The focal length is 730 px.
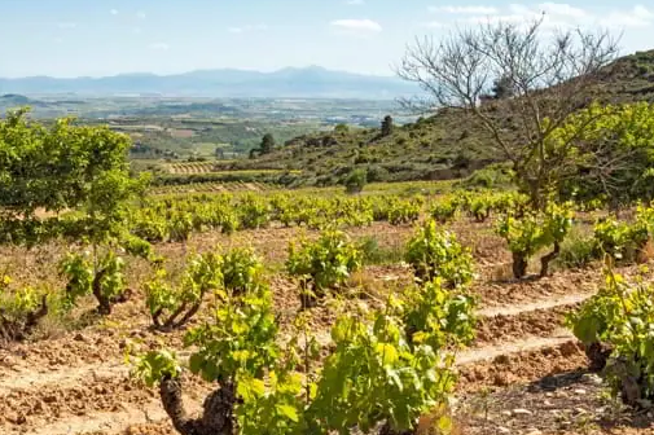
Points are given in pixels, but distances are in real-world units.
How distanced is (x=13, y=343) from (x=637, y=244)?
10.6 metres

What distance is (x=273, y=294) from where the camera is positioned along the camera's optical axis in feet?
36.5

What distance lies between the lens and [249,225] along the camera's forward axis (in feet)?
85.1

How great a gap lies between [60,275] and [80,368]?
3124 mm

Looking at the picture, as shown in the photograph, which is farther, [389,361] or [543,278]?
[543,278]

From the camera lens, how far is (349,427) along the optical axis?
515 centimetres

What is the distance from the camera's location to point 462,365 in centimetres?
802

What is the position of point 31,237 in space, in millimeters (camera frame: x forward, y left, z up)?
(14563, 6052, -417)

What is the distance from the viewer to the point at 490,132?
17942mm

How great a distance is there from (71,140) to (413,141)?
187 ft

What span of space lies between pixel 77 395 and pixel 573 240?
399 inches

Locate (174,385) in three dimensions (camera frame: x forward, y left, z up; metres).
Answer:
(5.76, 1.21, -1.33)

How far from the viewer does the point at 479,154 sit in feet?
167

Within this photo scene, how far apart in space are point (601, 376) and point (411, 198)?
26.0 m

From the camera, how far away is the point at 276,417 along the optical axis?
15.1 feet

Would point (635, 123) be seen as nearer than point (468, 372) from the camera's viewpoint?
No

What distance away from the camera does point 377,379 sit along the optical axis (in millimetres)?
4696

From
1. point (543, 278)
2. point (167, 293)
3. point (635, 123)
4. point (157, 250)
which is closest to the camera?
point (167, 293)

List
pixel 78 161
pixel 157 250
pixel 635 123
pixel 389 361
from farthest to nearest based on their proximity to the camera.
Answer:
1. pixel 635 123
2. pixel 157 250
3. pixel 78 161
4. pixel 389 361

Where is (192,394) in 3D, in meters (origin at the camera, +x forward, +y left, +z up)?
(7.36, 1.36, -1.79)

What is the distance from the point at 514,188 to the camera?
3650 cm

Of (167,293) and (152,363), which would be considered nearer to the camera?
(152,363)

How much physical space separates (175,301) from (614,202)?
19212 mm
